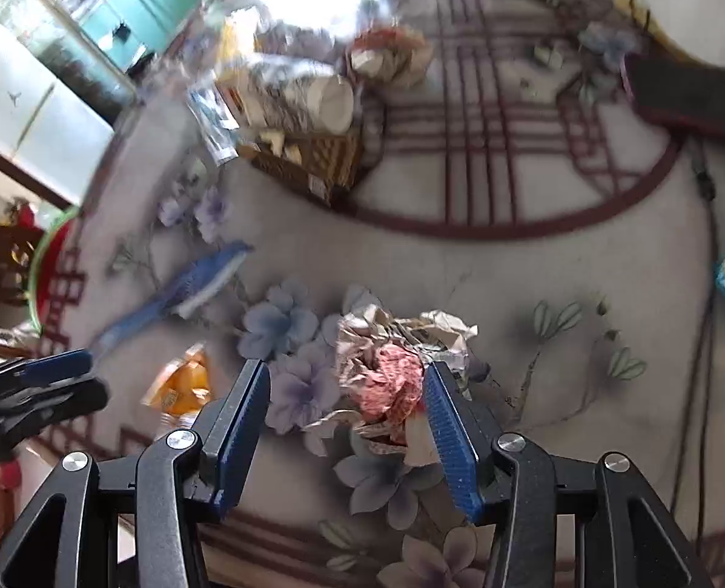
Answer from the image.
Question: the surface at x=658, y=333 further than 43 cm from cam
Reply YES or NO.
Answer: NO

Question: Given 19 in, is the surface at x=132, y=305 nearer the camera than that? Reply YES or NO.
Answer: YES

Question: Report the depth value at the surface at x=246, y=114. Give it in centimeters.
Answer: 27.3

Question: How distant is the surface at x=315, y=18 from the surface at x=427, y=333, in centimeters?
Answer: 39.4

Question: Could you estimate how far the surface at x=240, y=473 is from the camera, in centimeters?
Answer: 8.1

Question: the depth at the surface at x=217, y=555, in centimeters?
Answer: 20.0

